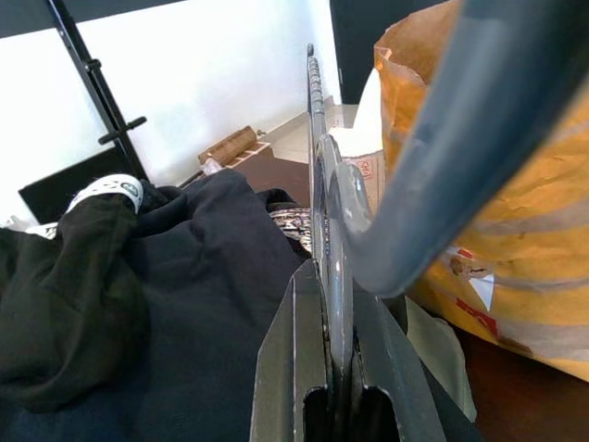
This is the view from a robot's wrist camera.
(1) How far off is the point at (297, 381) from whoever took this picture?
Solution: 2.5 inches
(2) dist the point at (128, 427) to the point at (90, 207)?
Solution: 6.2 inches
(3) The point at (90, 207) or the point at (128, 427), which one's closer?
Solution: The point at (128, 427)
